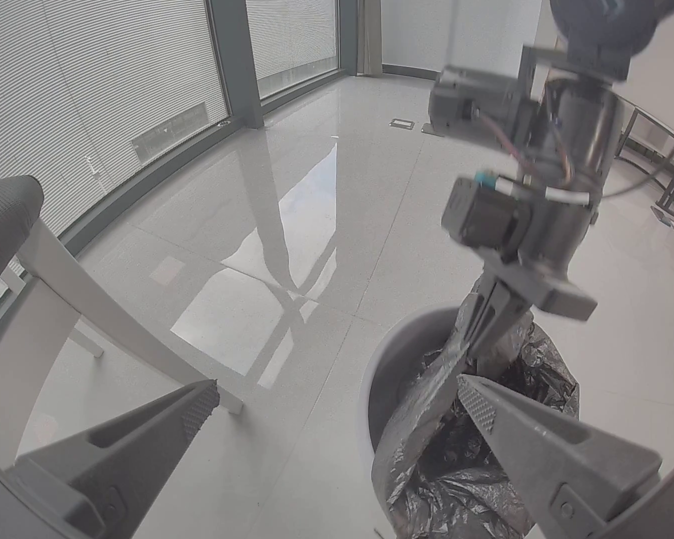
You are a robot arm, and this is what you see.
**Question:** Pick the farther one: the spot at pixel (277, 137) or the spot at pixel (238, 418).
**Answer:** spot at pixel (277, 137)

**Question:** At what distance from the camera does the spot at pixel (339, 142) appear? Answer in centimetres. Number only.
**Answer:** 104.2

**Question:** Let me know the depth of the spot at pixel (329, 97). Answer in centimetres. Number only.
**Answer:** 151.0

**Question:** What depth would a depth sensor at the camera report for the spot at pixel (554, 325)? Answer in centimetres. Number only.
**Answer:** 49.5

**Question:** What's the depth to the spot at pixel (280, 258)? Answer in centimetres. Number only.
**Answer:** 62.8

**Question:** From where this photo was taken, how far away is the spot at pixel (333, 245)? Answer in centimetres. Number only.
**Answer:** 65.4

